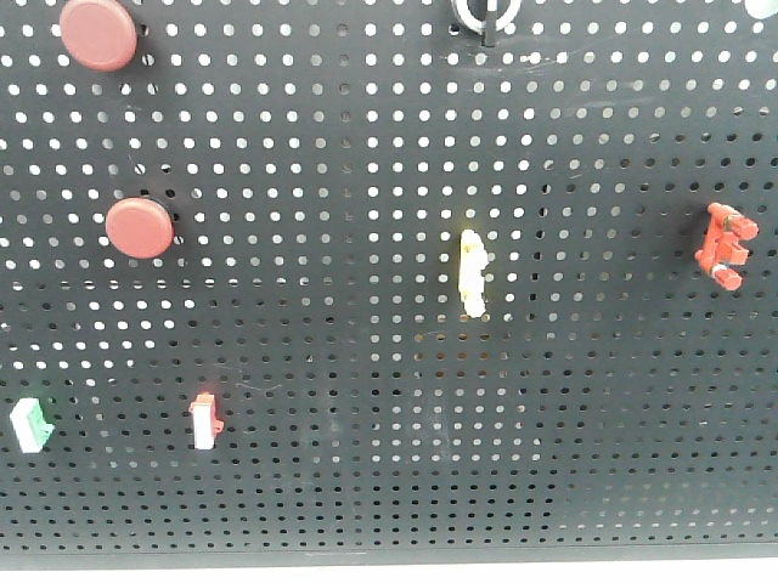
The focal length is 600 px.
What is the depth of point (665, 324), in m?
0.431
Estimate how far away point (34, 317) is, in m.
0.411
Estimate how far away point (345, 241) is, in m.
0.395
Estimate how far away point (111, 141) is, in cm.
36.2
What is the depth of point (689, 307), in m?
0.426
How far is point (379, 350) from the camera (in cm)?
43.3
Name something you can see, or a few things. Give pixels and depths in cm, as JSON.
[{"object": "red white connector block", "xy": [207, 424], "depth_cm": 43.8}, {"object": "green white connector block", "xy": [32, 428], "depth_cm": 43.1}, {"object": "black perforated pegboard panel", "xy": [280, 278], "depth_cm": 40.5}, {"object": "yellow terminal block", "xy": [472, 282], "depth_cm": 36.7}]
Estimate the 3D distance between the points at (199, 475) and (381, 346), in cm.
18.8
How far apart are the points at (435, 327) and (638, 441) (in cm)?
19.5
